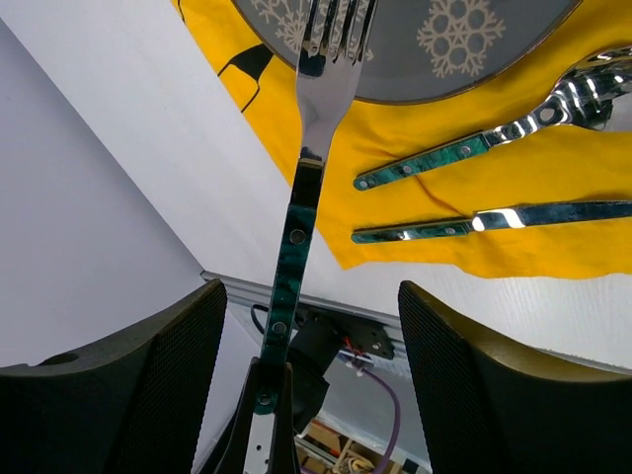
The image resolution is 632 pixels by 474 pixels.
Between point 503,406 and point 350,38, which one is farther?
point 350,38

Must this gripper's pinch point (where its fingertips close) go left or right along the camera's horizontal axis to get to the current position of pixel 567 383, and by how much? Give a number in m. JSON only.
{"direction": "right", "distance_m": 0.034}

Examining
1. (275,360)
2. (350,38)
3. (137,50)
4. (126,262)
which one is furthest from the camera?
(126,262)

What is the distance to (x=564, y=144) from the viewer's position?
0.664 ft

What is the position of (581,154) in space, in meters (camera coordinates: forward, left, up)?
(0.201, -0.139, 0.043)

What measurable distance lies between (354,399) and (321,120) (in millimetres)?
704

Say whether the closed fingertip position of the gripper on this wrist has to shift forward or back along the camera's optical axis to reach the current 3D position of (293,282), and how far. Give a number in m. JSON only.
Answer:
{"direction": "forward", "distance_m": 0.019}

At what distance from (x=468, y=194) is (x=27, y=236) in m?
0.588

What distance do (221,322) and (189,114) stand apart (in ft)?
1.014

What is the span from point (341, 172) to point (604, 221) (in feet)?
0.589

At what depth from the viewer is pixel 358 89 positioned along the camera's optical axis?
0.234 m

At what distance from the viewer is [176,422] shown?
0.315ft

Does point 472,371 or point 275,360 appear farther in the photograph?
point 275,360

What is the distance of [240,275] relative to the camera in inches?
24.91

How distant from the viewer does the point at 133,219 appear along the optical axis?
648mm

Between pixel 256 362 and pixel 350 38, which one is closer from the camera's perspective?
pixel 350 38

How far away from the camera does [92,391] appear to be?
6.1cm

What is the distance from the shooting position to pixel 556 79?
7.11 inches

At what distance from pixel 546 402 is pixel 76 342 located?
695mm

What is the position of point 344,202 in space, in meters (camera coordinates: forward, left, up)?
(0.339, -0.023, 0.029)

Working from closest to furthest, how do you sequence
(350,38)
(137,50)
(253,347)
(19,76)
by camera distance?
1. (350,38)
2. (137,50)
3. (19,76)
4. (253,347)

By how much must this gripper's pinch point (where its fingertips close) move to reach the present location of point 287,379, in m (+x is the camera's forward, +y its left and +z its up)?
(0.033, 0.011, -0.050)

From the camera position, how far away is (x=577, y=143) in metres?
0.199

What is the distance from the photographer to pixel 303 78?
0.140m

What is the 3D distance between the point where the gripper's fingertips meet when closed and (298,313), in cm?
44.2

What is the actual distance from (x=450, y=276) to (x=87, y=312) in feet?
1.827

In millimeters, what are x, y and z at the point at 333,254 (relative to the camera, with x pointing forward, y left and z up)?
(390, -16, -18)
